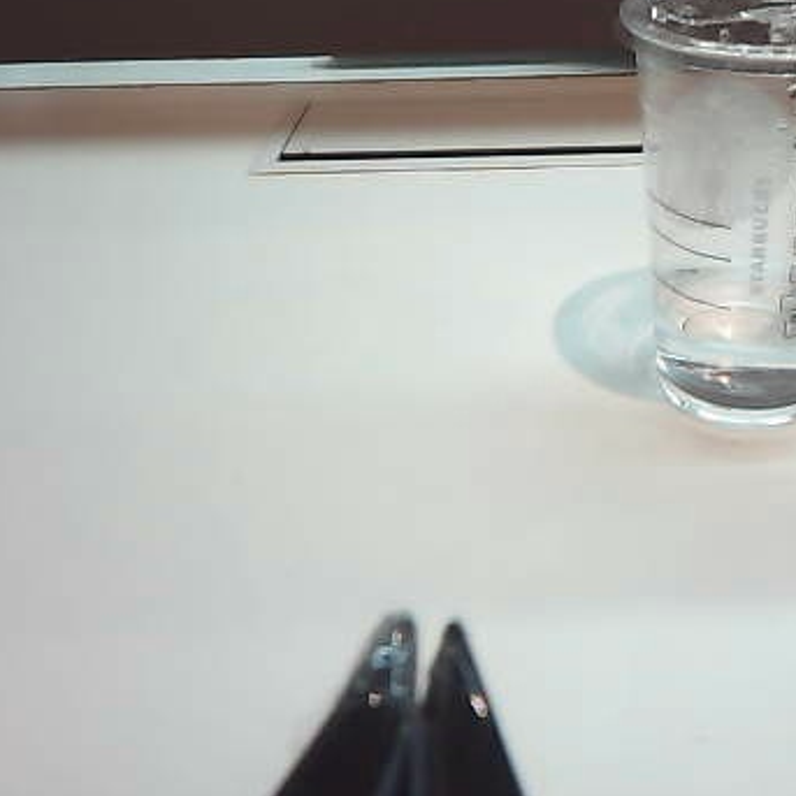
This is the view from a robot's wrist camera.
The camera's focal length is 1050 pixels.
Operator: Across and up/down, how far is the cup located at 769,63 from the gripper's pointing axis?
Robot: 76 millimeters to the right, 22 millimeters down
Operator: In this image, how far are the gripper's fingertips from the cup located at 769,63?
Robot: About 240 millimeters
